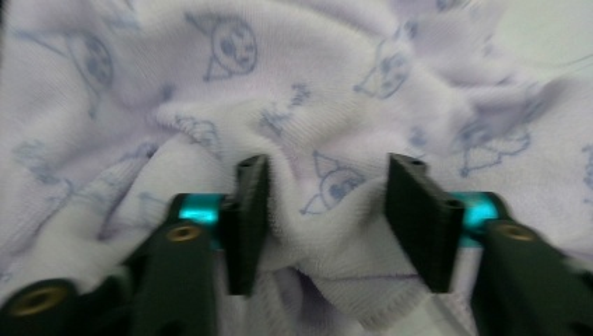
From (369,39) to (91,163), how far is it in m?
0.152

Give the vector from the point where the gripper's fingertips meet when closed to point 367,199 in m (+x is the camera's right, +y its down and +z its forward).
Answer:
(0.018, 0.006, 0.004)

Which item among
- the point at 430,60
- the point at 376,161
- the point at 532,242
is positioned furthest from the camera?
the point at 430,60

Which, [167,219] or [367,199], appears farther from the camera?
[367,199]

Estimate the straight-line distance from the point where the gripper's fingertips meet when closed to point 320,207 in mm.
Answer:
12

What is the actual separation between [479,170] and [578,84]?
74 mm

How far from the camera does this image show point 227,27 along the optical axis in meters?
0.141

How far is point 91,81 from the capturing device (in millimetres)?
144

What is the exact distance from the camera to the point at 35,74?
0.136m

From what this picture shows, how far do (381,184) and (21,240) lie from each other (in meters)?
0.142

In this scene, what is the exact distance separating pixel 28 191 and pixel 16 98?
44mm

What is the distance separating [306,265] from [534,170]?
0.110 meters

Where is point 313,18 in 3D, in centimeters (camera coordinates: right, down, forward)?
(0.9, -7.2, 14.7)

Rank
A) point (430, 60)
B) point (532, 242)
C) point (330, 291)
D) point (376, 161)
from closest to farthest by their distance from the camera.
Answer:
point (532, 242) < point (330, 291) < point (376, 161) < point (430, 60)

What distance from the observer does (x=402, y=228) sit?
0.093m

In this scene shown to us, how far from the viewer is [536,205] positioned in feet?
0.420

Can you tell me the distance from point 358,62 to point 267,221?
9.3cm

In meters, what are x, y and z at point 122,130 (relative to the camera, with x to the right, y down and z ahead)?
(-0.088, -0.018, 0.153)

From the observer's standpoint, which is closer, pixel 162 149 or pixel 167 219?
pixel 167 219

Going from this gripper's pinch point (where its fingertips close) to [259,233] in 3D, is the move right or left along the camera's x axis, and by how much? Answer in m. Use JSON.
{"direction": "left", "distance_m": 0.020}

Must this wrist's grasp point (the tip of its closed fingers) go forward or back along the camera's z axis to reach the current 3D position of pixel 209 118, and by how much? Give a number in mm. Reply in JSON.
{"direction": "forward", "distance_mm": 21}

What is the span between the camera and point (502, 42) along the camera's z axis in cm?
17.8

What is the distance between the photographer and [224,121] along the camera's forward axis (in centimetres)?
13.0

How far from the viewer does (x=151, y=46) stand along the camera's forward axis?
13.8cm

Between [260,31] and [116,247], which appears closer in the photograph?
[116,247]

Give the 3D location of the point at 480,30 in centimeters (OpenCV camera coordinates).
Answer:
(10.7, -8.0, 17.5)

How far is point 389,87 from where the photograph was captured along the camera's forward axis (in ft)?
0.499
